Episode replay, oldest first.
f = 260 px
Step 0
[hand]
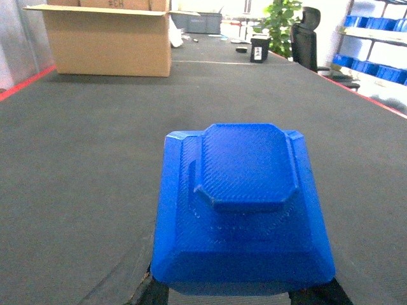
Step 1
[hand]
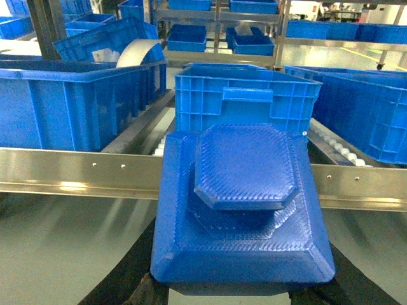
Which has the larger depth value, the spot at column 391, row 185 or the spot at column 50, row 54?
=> The farther one is the spot at column 50, row 54.
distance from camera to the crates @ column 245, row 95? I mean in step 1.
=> That's 52.4cm.
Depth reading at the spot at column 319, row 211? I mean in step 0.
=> 6.7cm.
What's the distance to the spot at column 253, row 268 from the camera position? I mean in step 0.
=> It's about 6.5cm away.
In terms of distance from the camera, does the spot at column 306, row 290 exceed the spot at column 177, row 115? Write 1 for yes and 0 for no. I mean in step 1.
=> 0
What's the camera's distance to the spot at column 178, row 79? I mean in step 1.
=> Looks like 52.8cm.
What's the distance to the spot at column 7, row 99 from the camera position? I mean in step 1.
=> Roughly 46.6cm from the viewpoint.
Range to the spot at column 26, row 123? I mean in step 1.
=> Somewhere near 48.5cm.
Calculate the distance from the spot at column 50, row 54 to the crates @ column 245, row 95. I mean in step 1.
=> They're about 97.9cm apart.
